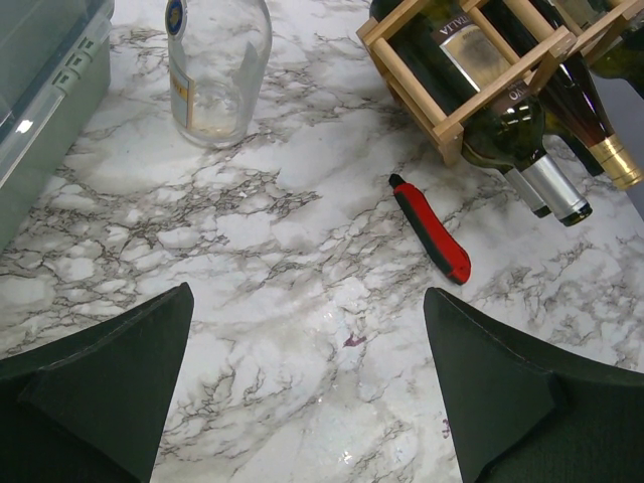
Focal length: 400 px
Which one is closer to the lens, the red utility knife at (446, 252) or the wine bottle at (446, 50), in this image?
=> The wine bottle is in front.
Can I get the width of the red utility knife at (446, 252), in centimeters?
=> Best guess: 3.3 cm.
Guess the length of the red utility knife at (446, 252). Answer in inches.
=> around 6.2 in
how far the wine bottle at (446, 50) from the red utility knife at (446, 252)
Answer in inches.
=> I'd say 8.7 in.
